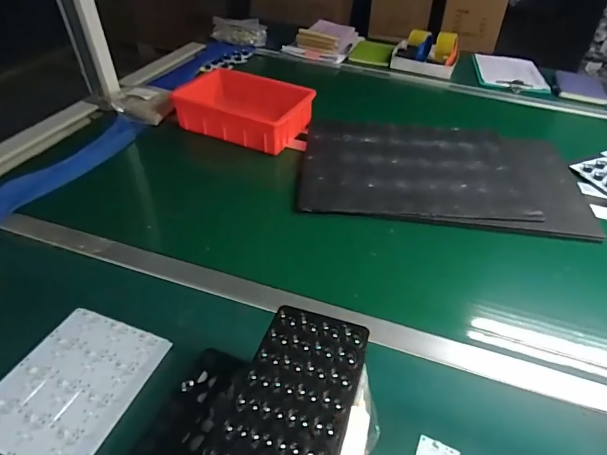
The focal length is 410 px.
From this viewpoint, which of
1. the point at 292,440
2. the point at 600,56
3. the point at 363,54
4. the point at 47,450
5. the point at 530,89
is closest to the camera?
the point at 292,440

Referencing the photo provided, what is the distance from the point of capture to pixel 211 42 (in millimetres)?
1421

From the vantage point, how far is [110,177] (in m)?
0.972

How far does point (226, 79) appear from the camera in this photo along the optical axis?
1.082 m

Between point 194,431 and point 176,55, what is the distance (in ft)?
4.006

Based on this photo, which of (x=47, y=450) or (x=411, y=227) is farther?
(x=411, y=227)

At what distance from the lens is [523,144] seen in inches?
37.89

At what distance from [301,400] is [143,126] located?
84.5cm

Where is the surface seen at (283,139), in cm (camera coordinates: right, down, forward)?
(-4.4, -20.0, 93.2)

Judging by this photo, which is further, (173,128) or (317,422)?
(173,128)

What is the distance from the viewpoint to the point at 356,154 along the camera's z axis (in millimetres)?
893

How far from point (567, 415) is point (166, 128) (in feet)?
3.229

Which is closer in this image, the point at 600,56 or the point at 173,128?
the point at 173,128

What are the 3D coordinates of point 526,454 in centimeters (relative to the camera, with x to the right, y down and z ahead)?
(26.5, 27.0, 46.3)

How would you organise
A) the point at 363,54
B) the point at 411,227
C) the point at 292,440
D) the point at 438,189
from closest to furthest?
the point at 292,440
the point at 411,227
the point at 438,189
the point at 363,54

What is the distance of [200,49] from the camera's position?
141.4 cm

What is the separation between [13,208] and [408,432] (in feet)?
2.532

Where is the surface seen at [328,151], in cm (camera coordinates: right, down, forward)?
(5.9, -17.1, 91.3)

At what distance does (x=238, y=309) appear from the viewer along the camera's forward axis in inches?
26.87

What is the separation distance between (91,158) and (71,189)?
0.304 feet

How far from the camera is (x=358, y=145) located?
3.018 feet

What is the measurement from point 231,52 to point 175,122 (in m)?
0.458

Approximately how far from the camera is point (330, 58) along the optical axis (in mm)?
1337
